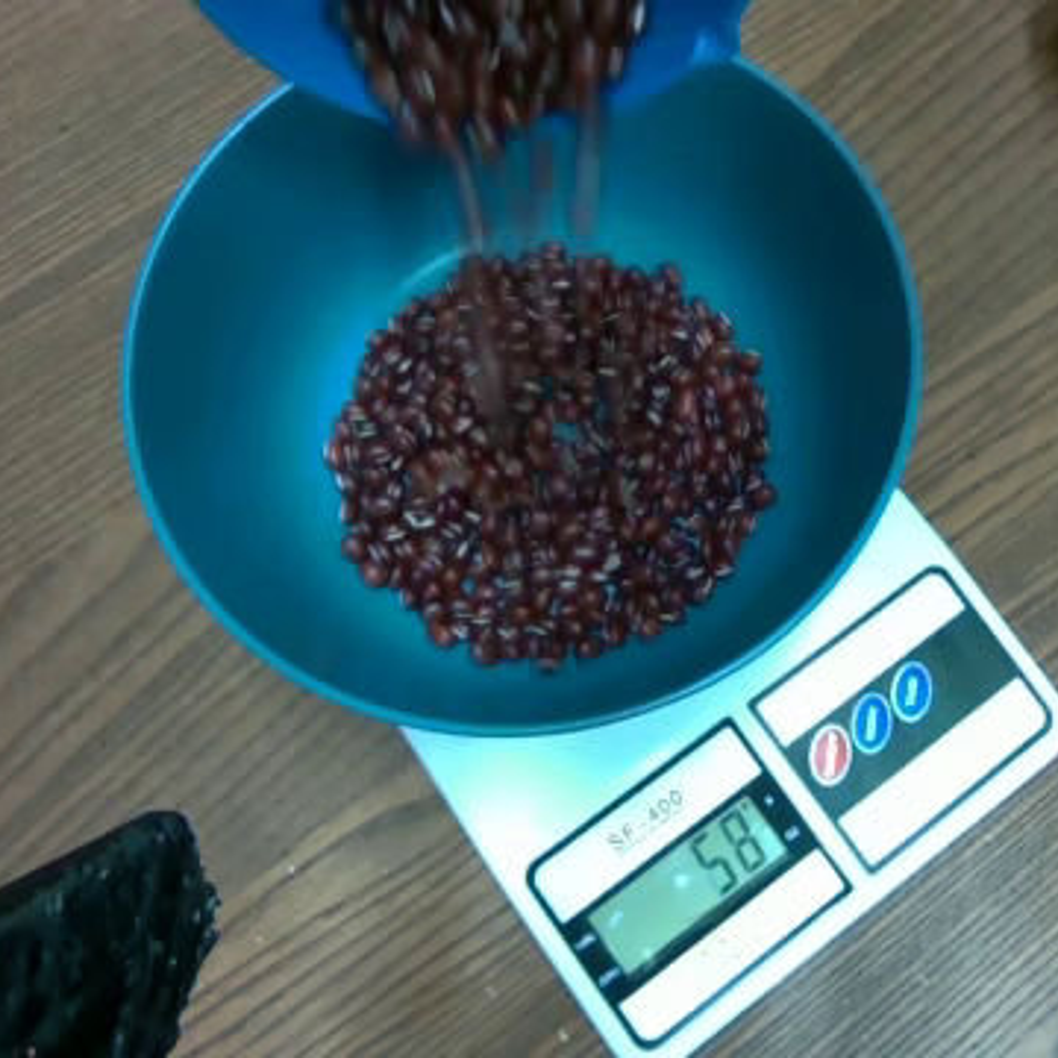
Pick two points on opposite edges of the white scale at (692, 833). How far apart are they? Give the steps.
True size ≈ 15.2 cm
Edges: (518, 912), (985, 601)
Size in the image = √((985 - 518)² + (912 - 601)²) = 561 px
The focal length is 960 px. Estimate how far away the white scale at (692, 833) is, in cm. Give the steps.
Distance = focal length × true size / size in the image = 960 × 15.2 / 561 = 26.0 cm
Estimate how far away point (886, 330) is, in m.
0.210
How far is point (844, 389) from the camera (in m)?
0.228
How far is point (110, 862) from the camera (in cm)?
8.0
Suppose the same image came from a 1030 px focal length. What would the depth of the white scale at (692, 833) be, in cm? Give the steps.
Distance = focal length × true size / size in the image = 1030 × 15.2 / 561 = 27.9 cm
